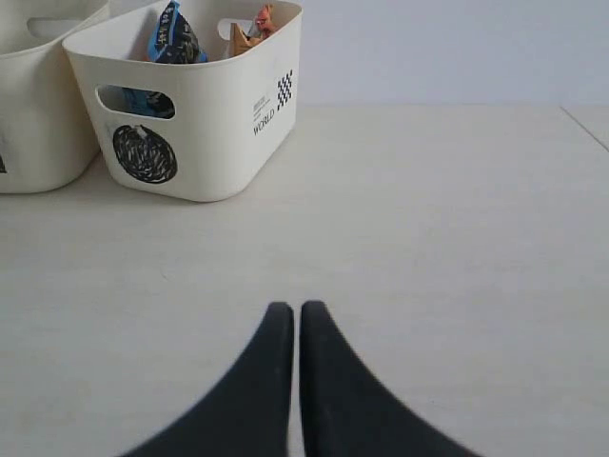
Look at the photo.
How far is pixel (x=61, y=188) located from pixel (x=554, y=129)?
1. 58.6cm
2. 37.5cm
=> 1.
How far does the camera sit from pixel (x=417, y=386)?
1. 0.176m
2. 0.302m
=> 2.
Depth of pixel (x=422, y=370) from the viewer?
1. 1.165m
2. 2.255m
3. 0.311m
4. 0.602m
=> 3.
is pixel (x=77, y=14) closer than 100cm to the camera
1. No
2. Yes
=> 2.
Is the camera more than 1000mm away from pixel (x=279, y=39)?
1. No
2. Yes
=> 1.
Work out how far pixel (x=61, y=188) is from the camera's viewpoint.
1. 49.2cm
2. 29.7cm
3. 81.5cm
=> 1.
